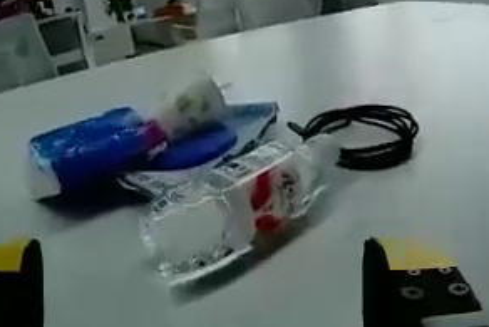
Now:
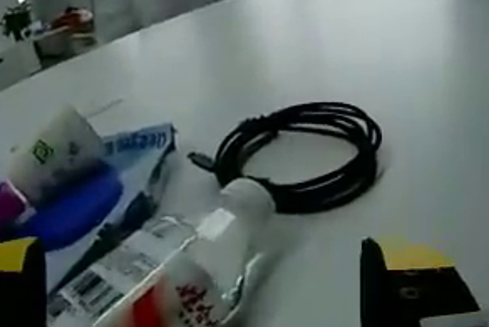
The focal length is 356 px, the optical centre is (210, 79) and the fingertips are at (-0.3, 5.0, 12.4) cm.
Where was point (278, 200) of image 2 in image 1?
[341, 156]
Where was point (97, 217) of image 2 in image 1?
[220, 151]
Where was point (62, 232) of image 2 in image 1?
[193, 158]
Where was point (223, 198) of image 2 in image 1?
[310, 142]
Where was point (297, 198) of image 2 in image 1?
[352, 159]
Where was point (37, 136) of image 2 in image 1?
[181, 92]
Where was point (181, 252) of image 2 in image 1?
[286, 158]
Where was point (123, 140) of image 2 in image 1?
[238, 109]
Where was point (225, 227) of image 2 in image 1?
[310, 156]
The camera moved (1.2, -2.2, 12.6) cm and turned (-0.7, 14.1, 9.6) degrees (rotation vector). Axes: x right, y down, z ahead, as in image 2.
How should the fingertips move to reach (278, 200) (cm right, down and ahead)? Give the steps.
In image 1: (341, 156)
Lens distortion: noticeable, but triangulation still works here
With the camera's turn undone = (341, 156) rotated by (0.7, -14.1, -9.6) degrees = (258, 133)
Shift in y = 133 - 200 = -67 px
Pixels from centre = 133 - 79 = 54 px
Depth = (focal length × move down - pixels from centre × move ahead) / shift = (356 × (-2.2) - 54 × 12.6) / (-67) = (-783.2 - 680.4) / (-67) = -1463.6 / (-67) = 21.8 cm
Right of the camera ≈ 4.4 cm
Down from the camera ≈ 7.8 cm
Offset = (right, down, depth) - fingertips = (4.4, 7.8, 21.8) - (-0.3, 5.0, 12.4) = (4.7, 2.8, 9.4) cm
Is that point where the fingertips would close? no
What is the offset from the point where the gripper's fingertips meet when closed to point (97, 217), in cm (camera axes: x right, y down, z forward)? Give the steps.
In image 1: (220, 151)
Lens distortion: too large to triangulate
Depth by eye ≈ 22.7 cm
Right of the camera ≈ -7.9 cm
Down from the camera ≈ 9.6 cm
Offset = (right, down, depth) - fingertips = (-7.9, 9.6, 22.7) - (-0.3, 5.0, 12.4) = (-7.6, 4.6, 10.3) cm
Is that point where the fingertips would close? no
